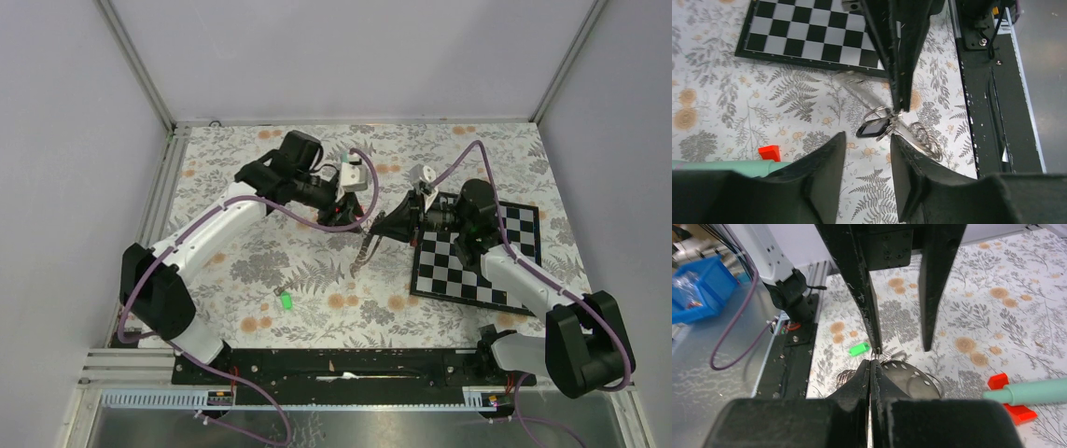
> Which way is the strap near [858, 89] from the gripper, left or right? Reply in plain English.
The strap near [858, 89]? left.
